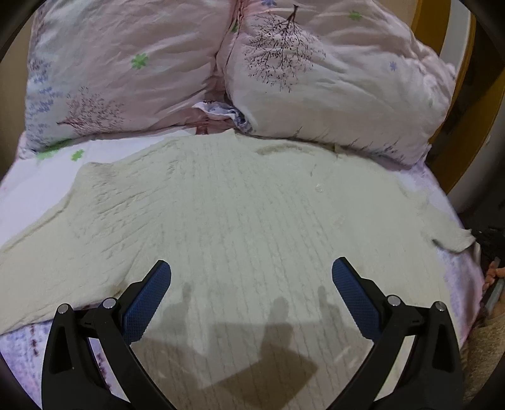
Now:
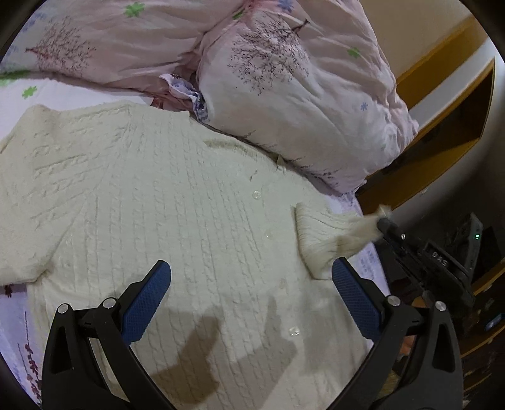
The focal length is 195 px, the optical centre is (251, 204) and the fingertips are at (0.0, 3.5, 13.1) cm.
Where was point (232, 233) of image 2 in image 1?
[299, 231]
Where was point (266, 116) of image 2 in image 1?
[306, 109]
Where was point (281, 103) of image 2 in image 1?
[314, 92]
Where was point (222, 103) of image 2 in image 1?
[260, 111]
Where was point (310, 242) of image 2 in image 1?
[385, 223]
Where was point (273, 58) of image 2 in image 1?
[285, 53]
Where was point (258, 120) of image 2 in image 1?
[300, 115]
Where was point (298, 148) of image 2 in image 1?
[349, 130]
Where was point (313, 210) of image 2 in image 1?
[383, 190]
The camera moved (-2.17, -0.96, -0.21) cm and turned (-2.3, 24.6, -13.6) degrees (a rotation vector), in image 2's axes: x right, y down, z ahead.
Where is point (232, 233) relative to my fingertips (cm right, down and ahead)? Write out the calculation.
Same point in image 1: (299, 231)
Lens distortion: too large to triangulate
Estimated depth ≈ 19.8 cm
Right of the camera = (x - centre x) * depth / focal length = (232 - 251) * 19.8 / 195 = -1.9 cm
Down from the camera = (y - centre y) * depth / focal length = (233 - 204) * 19.8 / 195 = 2.9 cm
Offset = (right, down, depth) - fingertips = (-1.9, 2.9, 19.8) - (0.0, 3.5, 13.1) = (-1.9, -0.6, 6.7) cm
Between the fingers? no
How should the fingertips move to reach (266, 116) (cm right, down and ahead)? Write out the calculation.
Same point in image 1: (306, 109)
Lens distortion: too large to triangulate
Estimated depth ≈ 27.3 cm
Right of the camera ≈ 2.3 cm
Down from the camera ≈ -13.3 cm
Offset = (right, down, depth) - fingertips = (2.3, -13.3, 27.3) - (0.0, 3.5, 13.1) = (2.3, -16.8, 14.2) cm
Between the fingers? no
